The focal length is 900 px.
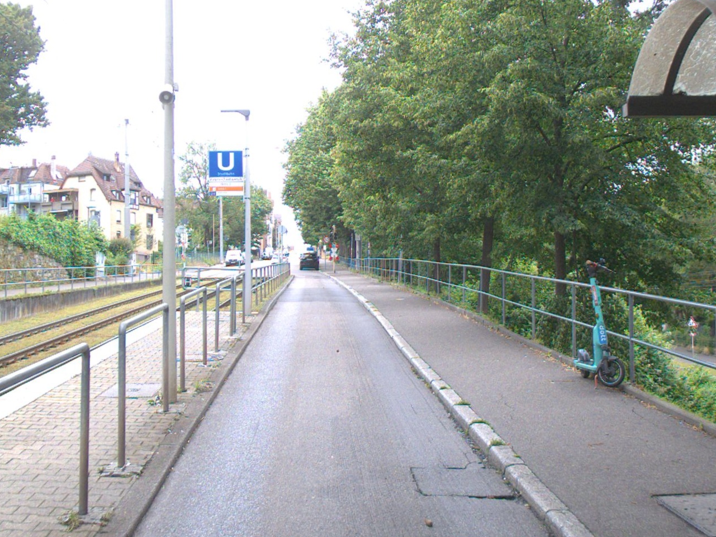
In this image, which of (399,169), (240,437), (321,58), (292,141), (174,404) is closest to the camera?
(240,437)

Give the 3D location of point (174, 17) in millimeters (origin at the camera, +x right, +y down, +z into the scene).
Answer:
(-1772, -2314, 8623)

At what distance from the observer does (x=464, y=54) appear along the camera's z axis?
1434 cm

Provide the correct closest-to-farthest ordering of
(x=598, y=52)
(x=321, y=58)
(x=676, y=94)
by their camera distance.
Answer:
(x=676, y=94) → (x=598, y=52) → (x=321, y=58)

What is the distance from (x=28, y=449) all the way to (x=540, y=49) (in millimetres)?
9911

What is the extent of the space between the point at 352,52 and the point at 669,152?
1038 centimetres

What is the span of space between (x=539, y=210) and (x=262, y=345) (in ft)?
15.6

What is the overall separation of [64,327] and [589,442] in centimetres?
2394

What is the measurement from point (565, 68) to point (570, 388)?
626cm

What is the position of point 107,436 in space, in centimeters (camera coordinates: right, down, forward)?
(-200, 127, 717)

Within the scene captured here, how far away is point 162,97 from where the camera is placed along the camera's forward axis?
26.8ft

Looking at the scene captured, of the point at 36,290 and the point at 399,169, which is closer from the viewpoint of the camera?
the point at 399,169

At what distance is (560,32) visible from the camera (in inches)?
539

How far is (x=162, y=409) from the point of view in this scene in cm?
833

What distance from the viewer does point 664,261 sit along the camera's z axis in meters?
14.9

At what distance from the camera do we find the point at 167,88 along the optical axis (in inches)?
338

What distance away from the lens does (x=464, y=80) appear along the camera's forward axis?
14.5 meters

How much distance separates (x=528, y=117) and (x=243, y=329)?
20.0ft

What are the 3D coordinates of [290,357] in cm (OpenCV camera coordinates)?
(-94, 118, 1263)

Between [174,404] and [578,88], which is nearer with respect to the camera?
[174,404]

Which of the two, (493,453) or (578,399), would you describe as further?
(578,399)

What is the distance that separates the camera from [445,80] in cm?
1435

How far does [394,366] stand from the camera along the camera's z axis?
12008 mm
